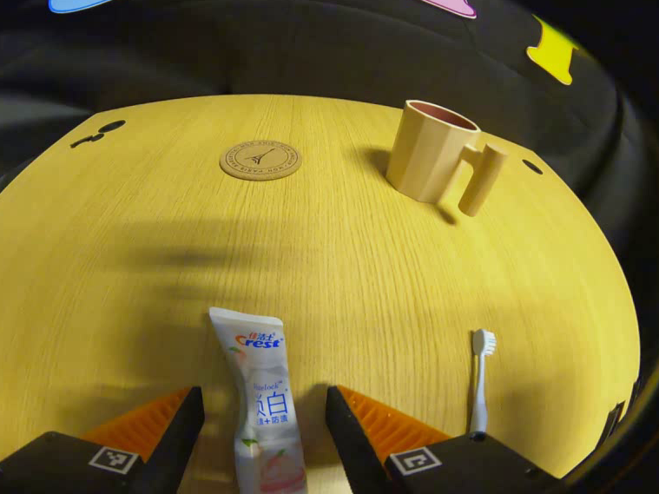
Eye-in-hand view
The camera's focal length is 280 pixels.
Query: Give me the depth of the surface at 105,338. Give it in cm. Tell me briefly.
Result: 12.8cm from the camera.
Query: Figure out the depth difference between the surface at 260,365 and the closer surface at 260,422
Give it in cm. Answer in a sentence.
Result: I'd say 2.0cm.
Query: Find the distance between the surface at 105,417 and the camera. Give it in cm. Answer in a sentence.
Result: I'd estimate 9.3cm.
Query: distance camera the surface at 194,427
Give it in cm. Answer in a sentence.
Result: I'd estimate 9.7cm.
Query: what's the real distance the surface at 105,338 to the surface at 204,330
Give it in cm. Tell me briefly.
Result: Estimated: 7.2cm.
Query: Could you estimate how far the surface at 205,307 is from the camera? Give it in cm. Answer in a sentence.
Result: That's 16.2cm.
